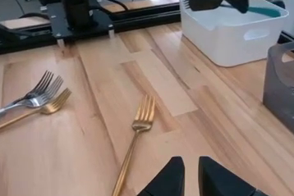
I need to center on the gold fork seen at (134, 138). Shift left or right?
left
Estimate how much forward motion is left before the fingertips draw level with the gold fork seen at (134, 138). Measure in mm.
220 mm
